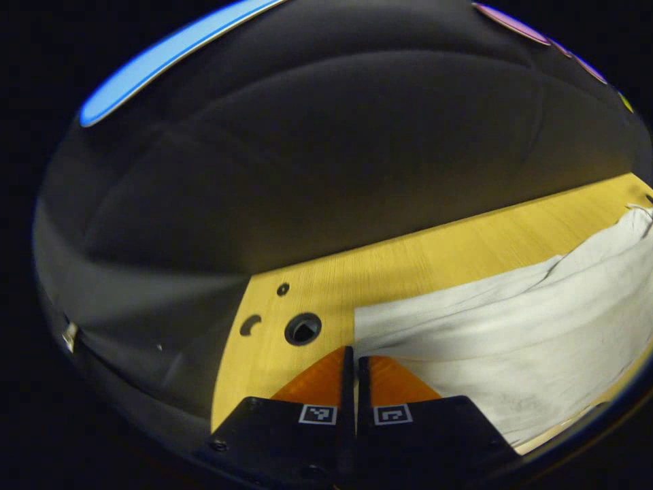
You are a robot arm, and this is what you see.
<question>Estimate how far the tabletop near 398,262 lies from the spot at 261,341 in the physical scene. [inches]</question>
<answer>9.0 in</answer>
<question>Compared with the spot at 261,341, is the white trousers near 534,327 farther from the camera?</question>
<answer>no</answer>
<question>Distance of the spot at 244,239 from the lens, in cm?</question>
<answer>27.0 cm</answer>
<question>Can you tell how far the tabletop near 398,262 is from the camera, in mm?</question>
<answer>280 mm</answer>
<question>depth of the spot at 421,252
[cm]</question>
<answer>27.5 cm</answer>
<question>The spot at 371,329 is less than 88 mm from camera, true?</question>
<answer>no</answer>
